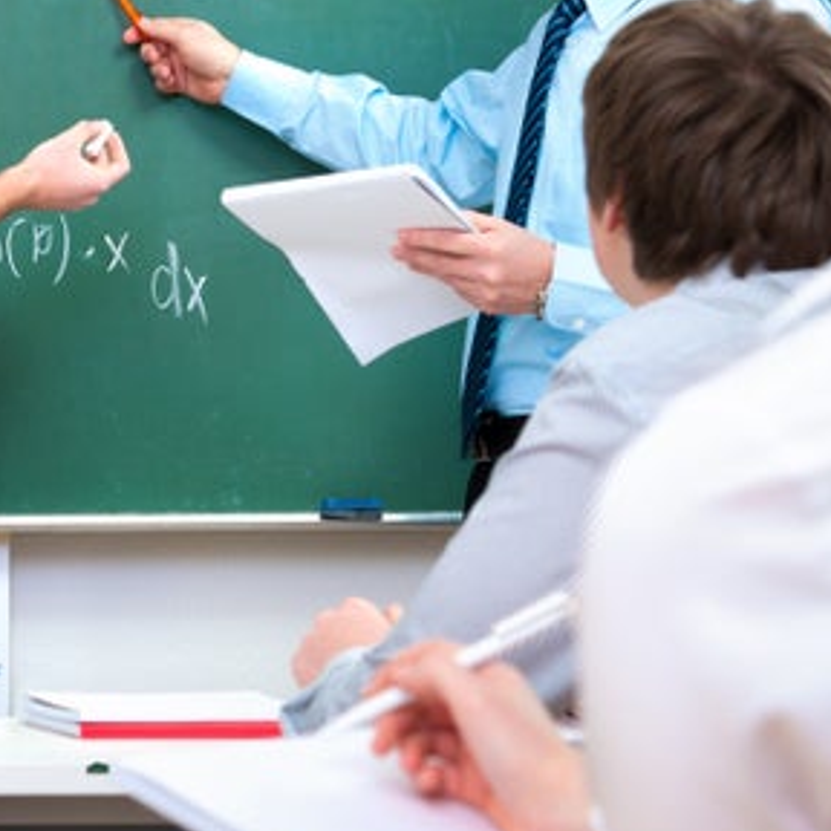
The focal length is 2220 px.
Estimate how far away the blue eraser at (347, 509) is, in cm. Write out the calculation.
Edge pixels: (318, 508), (384, 509)
Real size: about 9.9 cm
Apparent size = sqrt((384 - 318)^2 + (509 - 508)^2) = 66 px
Depth = focal length * real size / apparent size = 2220 * 9.9 / 66 = 333.0 cm
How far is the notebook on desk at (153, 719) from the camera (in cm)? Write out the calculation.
Edge pixels: (24, 715), (280, 715)
Real size: about 26.7 cm
Apparent size = 280 - 24 = 256 px
Depth = focal length * real size / apparent size = 2220 * 26.7 / 256 = 231.5 cm
